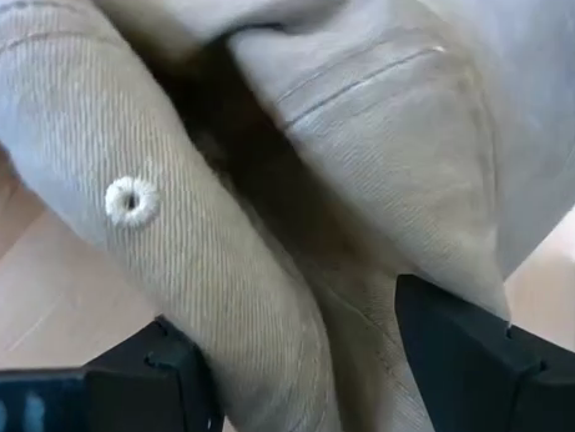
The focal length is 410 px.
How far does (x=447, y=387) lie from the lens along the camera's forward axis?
0.081 m

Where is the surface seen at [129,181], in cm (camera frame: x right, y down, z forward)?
(-2.6, -0.6, 6.7)

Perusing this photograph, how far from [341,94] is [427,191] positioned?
28mm

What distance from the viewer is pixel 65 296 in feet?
0.402

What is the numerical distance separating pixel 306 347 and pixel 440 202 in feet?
0.141

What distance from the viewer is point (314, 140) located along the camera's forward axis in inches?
3.53

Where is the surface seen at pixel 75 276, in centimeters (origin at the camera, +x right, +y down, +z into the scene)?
(-6.6, 1.9, 12.5)

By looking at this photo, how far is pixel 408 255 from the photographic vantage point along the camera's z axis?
3.63 inches

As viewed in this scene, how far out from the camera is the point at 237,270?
0.244 feet

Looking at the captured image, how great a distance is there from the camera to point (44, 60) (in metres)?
0.064

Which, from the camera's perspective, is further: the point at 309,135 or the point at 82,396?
the point at 309,135

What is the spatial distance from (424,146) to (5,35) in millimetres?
81

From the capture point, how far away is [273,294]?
0.079 m

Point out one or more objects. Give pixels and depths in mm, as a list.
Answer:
- eyelet (131, 200): 68 mm

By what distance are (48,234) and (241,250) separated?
0.083m

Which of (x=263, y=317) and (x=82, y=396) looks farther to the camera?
(x=263, y=317)

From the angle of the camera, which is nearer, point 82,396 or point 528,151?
point 82,396

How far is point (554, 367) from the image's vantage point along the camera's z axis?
0.061 meters
